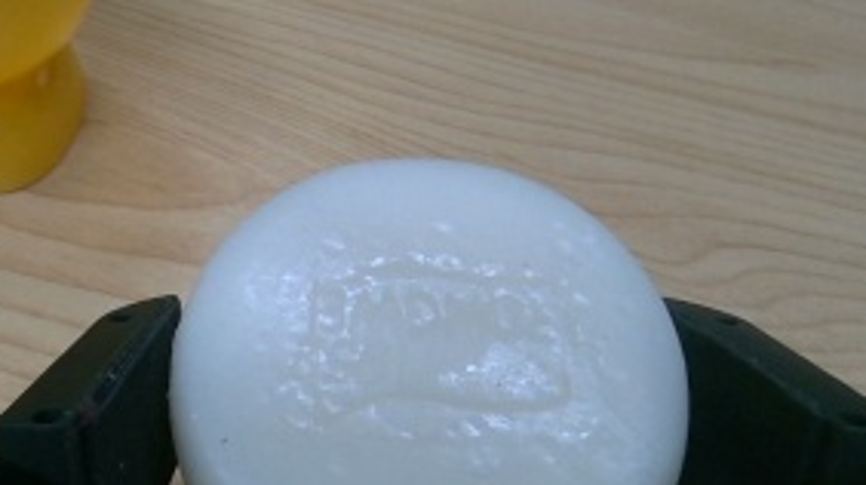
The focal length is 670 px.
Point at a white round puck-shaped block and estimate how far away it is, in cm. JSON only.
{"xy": [428, 400], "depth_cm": 7.5}
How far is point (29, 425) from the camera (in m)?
0.067
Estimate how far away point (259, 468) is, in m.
0.074
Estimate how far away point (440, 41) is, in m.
0.182
